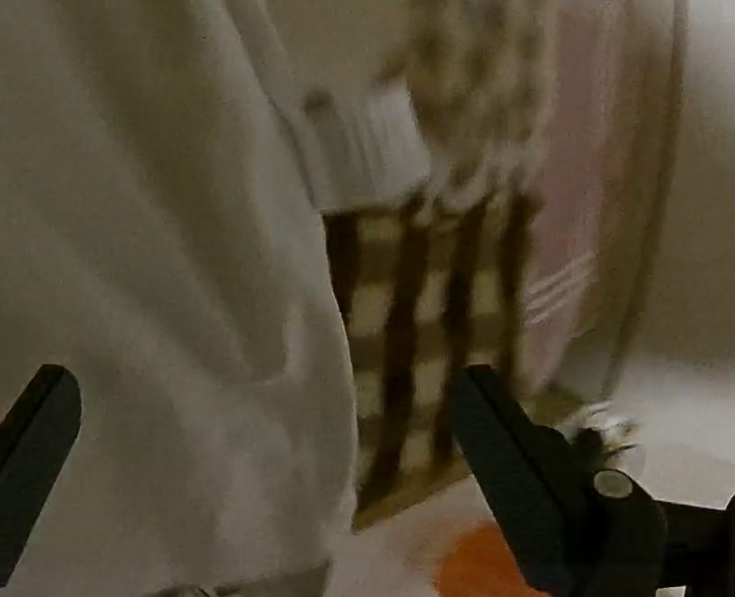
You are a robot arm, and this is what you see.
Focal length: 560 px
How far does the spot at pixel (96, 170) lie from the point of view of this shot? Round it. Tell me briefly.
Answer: 13 centimeters.
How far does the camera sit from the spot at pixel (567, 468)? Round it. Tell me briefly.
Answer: Around 9 centimeters.
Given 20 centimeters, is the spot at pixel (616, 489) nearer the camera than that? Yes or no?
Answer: Yes.
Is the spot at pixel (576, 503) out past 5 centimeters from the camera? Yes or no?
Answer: Yes.
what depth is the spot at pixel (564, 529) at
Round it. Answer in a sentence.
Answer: That's 7 centimeters.
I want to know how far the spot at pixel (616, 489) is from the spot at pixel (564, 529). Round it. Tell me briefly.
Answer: Roughly 1 centimeter in a straight line.
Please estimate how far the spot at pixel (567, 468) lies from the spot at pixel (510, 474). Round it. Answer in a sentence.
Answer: The distance is about 1 centimeter.
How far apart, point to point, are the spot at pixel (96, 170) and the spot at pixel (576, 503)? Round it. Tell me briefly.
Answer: Around 13 centimeters, point to point.
